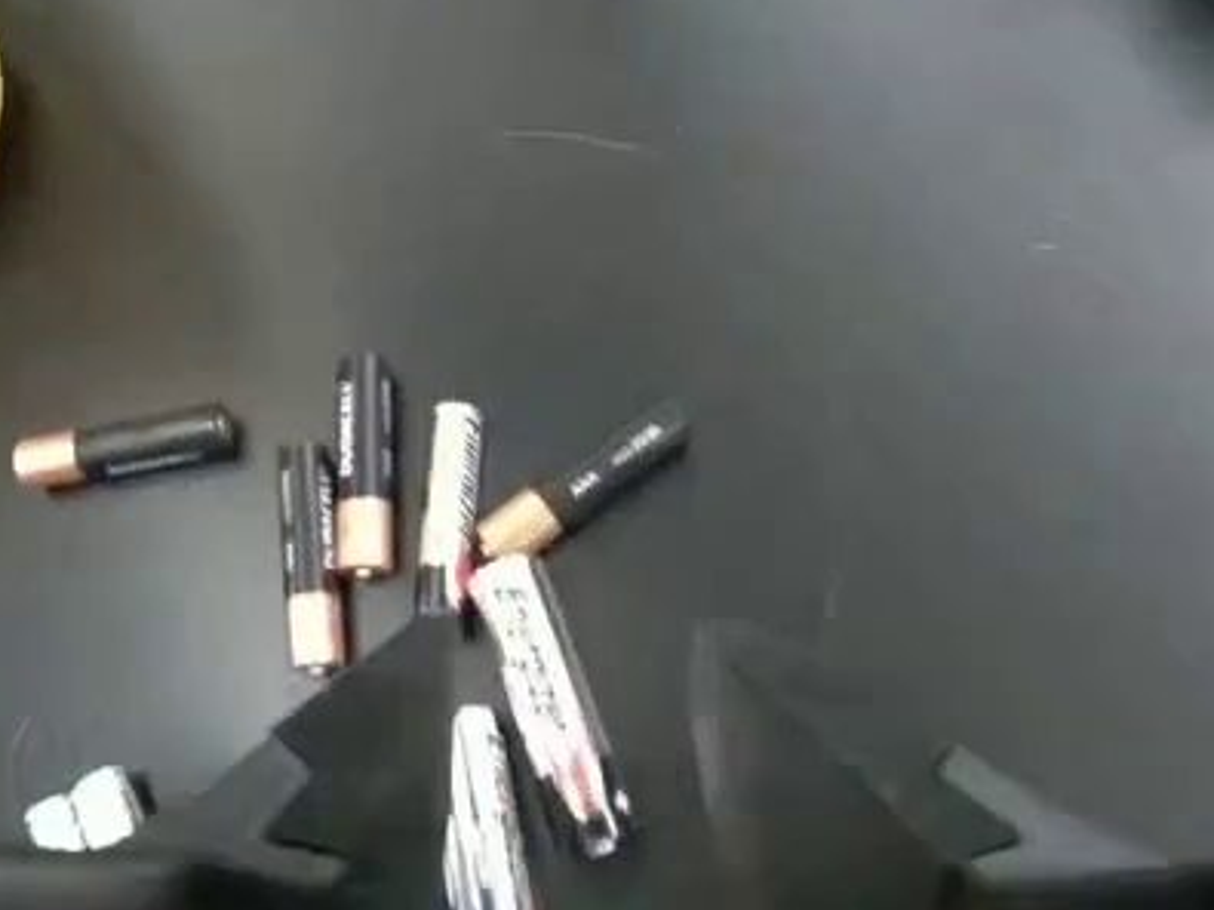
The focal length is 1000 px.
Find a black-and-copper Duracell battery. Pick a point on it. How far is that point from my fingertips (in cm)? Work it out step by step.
Where the fingertips would meet: pixel (580, 669), depth ≈ 11.0 cm
Black-and-copper Duracell battery: pixel (367, 391), depth ≈ 19.2 cm
Forward = object depth - fingertip depth = 19.2 - 11.0 = 8.2 cm
Right of the fingertips ≈ -3.3 cm
Down from the fingertips ≈ -3.9 cm
Total distance = √(forward² + right² + down²) = √(8.2² + (-3.3)² + (-3.9)²) = 9.7 cm
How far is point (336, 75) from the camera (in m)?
0.225
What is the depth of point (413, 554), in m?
0.188
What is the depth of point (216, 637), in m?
0.190
